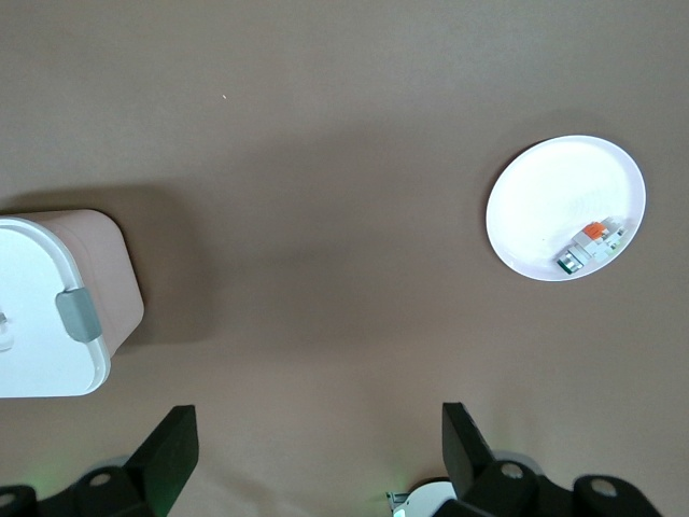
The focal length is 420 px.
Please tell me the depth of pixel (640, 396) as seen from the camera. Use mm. 618
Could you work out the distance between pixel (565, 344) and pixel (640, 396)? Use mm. 150
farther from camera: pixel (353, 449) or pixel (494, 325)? pixel (353, 449)
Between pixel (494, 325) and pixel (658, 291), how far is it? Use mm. 216
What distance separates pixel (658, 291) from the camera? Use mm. 553
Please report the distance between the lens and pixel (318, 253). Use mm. 585
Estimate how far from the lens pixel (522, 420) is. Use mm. 658
